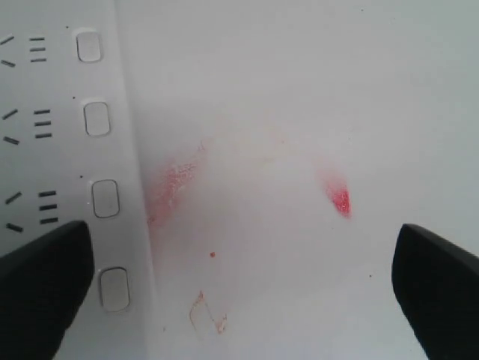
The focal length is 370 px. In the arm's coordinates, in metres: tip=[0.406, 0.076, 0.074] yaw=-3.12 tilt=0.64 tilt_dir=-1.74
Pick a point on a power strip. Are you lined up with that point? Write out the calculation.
Power strip: pixel (52, 150)
Where the gripper would land, going straight down: (214, 268)
Offset right in the image ≈ -0.083 m
Offset up in the image ≈ 0.055 m
Image right, in the arm's axes = (cos(yaw), sin(yaw)) = (cos(-3.12), sin(-3.12)) = (-1.000, -0.022)
Image up, in the arm's axes = (-sin(yaw), cos(yaw)) = (0.022, -1.000)
Move = offset right × image right + offset up × image up = -0.083 × (-1.000, -0.022) + 0.055 × (0.022, -1.000) = (0.084, -0.053) m
New position = tip + move = (0.406, 0.076) + (0.084, -0.053) = (0.490, 0.023) m
Distance to move = √(0.084² + (-0.053)²) = 0.099 m
Lined up (within 0.02 m)? 0.099 ≥ 0.02, so no
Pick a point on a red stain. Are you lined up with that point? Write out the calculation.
Red stain: pixel (338, 198)
Where the gripper would land, going straight down: (214, 268)
Offset right in the image ≈ 0.077 m
Offset up in the image ≈ 0.043 m
Image right, in the arm's axes = (cos(yaw), sin(yaw)) = (cos(-3.12), sin(-3.12)) = (-1.000, -0.022)
Image up, in the arm's axes = (-sin(yaw), cos(yaw)) = (0.022, -1.000)
Move = offset right × image right + offset up × image up = 0.077 × (-1.000, -0.022) + 0.043 × (0.022, -1.000) = (-0.076, -0.045) m
New position = tip + move = (0.406, 0.076) + (-0.076, -0.045) = (0.330, 0.031) m
Distance to move = √((-0.076)² + (-0.045)²) = 0.088 m
Lined up (within 0.02 m)? 0.088 ≥ 0.02, so no
